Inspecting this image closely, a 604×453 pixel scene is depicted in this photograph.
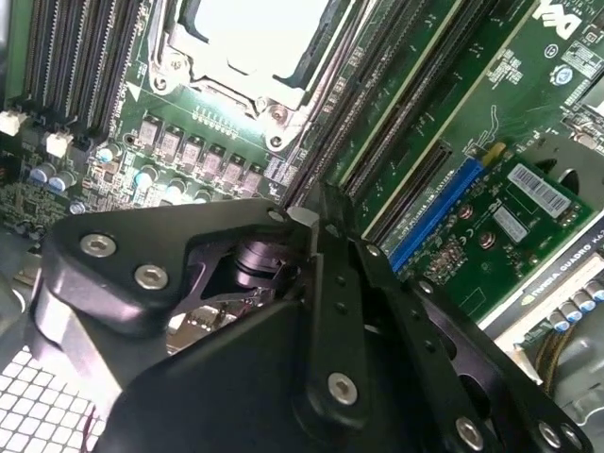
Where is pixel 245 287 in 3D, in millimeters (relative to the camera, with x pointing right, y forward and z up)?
(-16, 108, -18)

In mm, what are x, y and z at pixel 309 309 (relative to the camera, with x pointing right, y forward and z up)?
(2, 82, -19)

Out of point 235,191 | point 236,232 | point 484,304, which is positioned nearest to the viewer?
point 236,232

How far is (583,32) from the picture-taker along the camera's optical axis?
14.7cm

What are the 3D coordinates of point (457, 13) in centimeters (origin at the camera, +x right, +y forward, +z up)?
(6.1, 14.3, 8.2)

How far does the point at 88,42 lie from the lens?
0.503ft

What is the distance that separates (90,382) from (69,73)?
0.478ft

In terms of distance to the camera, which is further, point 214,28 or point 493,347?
point 214,28

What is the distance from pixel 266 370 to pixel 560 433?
66mm

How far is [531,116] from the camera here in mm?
165

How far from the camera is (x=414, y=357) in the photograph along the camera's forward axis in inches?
3.09

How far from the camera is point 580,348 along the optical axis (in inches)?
8.53

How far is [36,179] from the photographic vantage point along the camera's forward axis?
189mm

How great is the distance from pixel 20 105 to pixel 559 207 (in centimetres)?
21.6

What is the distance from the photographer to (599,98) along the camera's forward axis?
153 millimetres

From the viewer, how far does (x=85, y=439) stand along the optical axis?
144mm

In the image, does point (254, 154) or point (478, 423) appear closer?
point (478, 423)

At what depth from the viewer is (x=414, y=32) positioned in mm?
148

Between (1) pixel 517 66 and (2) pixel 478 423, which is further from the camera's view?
(1) pixel 517 66

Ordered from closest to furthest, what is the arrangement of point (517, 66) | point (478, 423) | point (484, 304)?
point (478, 423) < point (484, 304) < point (517, 66)

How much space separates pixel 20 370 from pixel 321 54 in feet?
0.598

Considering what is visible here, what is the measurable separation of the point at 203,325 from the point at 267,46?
0.151m

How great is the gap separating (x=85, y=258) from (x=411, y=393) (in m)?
0.067
